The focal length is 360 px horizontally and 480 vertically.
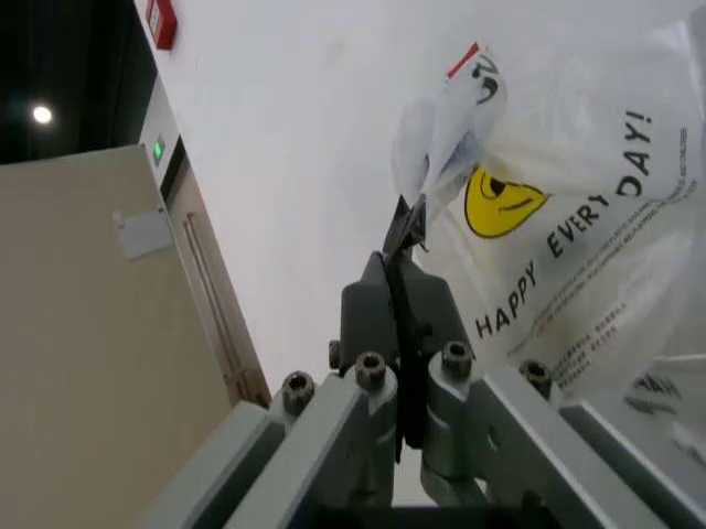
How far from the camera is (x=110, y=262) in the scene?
191.6 cm

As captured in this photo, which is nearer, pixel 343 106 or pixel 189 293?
pixel 343 106

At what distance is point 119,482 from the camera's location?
172.2 cm

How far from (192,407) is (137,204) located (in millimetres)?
937

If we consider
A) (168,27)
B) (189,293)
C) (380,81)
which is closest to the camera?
(380,81)

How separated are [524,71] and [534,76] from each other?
1.5 cm

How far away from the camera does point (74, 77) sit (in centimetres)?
345.4

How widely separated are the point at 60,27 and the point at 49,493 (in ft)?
10.131

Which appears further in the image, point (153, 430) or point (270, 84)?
point (153, 430)

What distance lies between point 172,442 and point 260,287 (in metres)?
1.389

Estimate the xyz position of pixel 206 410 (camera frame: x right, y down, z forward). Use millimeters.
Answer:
(-814, 619, 2044)

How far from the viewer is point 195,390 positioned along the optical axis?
203.5 centimetres

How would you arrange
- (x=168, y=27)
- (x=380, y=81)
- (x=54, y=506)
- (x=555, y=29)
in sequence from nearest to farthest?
(x=555, y=29) < (x=380, y=81) < (x=168, y=27) < (x=54, y=506)

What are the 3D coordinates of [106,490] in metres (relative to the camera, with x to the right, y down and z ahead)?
(-1.153, 0.801, 1.682)

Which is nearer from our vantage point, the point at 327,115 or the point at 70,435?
the point at 327,115

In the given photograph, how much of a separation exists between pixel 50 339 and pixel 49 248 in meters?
0.348

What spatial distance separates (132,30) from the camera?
328.4 cm

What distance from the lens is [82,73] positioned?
3.455 m

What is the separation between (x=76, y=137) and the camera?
384.0 cm

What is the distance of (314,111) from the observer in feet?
2.258

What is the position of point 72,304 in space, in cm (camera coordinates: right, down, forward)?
(-138.5, 14.3, 177.2)

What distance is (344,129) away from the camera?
65.2 centimetres

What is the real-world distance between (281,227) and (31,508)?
5.356 feet
